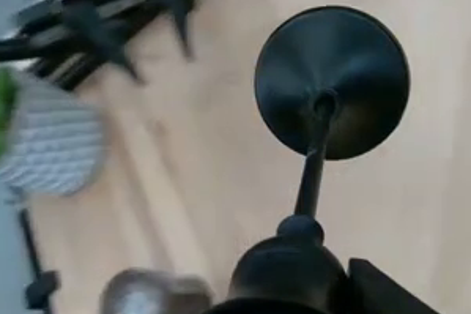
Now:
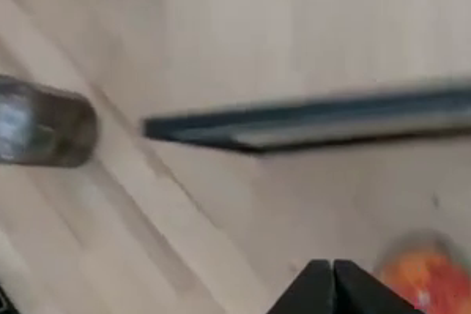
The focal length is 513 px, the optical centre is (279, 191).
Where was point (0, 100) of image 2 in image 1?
[137, 286]
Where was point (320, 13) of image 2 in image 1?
out of view
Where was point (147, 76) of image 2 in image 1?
hidden
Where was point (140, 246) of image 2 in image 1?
out of view
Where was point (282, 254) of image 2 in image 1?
out of view
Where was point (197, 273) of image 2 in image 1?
out of view
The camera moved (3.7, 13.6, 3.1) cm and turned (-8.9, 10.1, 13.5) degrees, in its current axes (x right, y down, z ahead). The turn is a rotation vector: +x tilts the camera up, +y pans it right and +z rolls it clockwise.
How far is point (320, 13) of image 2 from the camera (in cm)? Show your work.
Match in image 1: out of view, so can't triangulate
Depth ≈ 31.6 cm
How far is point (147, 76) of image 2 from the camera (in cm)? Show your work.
Match in image 1: hidden, so can't triangulate
Depth ≈ 48.8 cm
